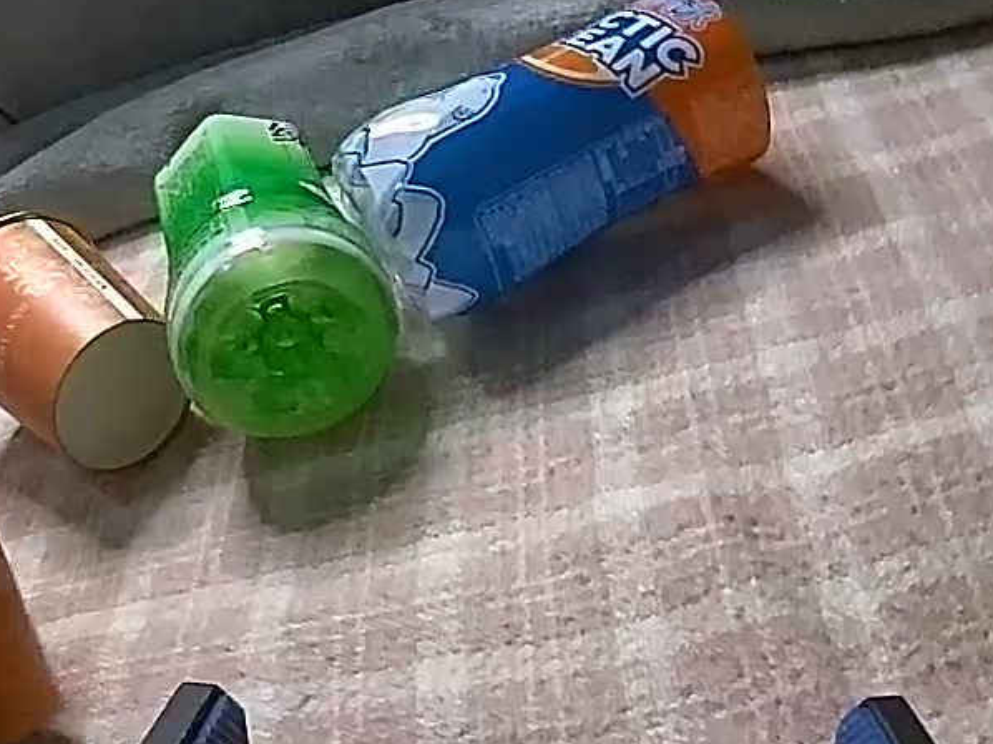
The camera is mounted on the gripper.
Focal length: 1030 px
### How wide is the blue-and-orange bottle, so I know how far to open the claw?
Maybe 5.7 centimeters.

